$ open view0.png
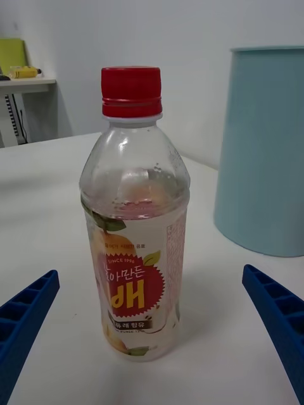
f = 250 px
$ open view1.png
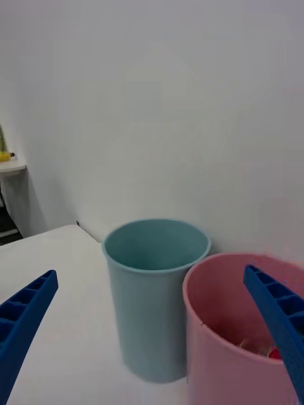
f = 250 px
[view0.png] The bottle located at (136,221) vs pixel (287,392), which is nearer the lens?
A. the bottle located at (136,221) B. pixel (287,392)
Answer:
A
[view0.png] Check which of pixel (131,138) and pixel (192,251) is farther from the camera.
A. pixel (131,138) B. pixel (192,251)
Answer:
B
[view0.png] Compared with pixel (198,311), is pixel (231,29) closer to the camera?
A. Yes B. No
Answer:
B
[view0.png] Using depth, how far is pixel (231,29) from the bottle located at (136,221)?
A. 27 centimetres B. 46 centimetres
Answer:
B
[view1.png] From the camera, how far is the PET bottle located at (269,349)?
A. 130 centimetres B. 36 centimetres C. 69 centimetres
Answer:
B
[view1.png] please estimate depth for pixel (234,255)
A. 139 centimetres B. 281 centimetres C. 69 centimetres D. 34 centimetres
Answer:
D
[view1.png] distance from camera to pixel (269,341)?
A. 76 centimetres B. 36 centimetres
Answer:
B
